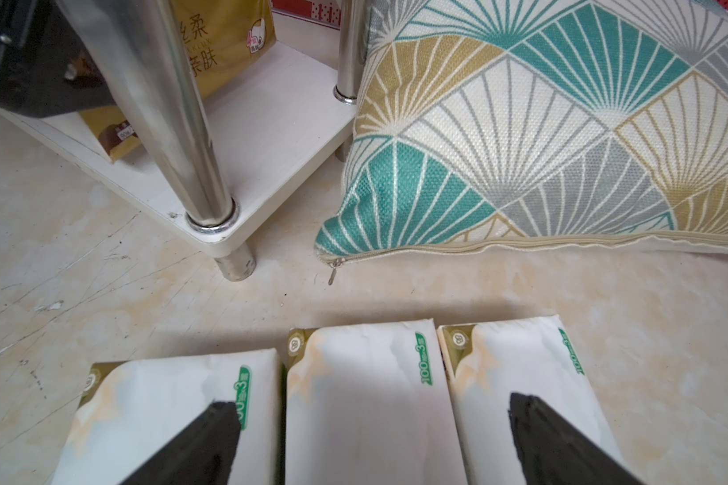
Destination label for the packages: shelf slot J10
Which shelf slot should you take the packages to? The packages should go to shelf slot J10.
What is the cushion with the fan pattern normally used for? Resting or leaning on comfortably
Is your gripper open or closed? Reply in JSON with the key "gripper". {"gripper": "open"}
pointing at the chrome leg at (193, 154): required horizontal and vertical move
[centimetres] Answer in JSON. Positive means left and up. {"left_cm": 8.7, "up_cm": 6.4}
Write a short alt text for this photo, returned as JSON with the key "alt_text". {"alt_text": "White packages lined up on a marbled floor near a patterned cushion and a white shelf with metal legs"}
